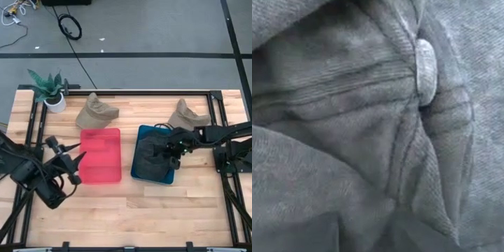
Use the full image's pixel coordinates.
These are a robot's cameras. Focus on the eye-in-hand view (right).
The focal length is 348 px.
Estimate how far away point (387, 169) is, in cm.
10.5
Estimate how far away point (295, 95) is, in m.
0.107
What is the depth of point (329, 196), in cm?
10.1
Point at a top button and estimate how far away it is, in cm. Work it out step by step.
Pixel: (426, 63)
Edge pixels: (426, 40), (426, 105)
Size in pixels = 105 − 40 = 65 px
Actual size ≈ 2.0 cm
Depth = focal length × actual size ÷ size in pixels = 348 × 2.0 ÷ 65 = 10.7 cm
